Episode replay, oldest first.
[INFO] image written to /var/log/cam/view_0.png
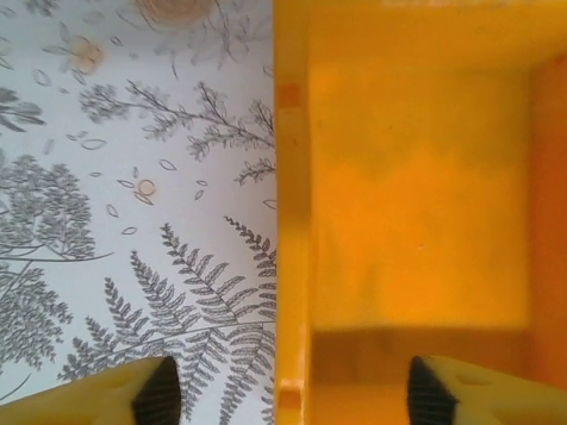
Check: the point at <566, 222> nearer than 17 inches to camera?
Yes

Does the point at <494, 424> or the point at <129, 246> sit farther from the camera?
The point at <129, 246>

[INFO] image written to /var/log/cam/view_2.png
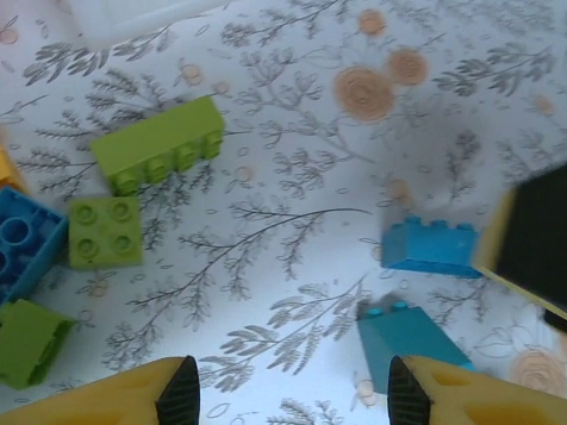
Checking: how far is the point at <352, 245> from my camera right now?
10.4 inches

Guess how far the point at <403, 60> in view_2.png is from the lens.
12.2 inches

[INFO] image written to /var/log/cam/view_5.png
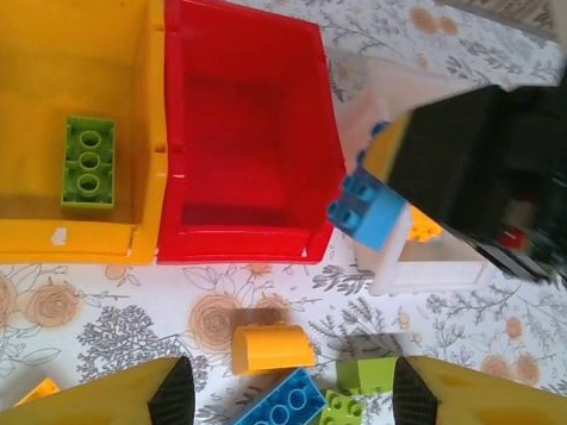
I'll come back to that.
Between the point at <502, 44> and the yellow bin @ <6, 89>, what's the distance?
22.7 inches

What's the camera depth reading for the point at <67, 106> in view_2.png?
9.8 inches

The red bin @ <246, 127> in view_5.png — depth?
15.3 inches

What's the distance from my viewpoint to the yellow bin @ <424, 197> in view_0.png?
8.1 inches

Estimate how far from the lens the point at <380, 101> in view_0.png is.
8.0 inches

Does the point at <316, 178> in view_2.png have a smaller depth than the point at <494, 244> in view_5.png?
No

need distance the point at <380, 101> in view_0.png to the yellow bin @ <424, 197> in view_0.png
1.8 inches

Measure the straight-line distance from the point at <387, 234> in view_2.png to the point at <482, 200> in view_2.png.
3.0 inches

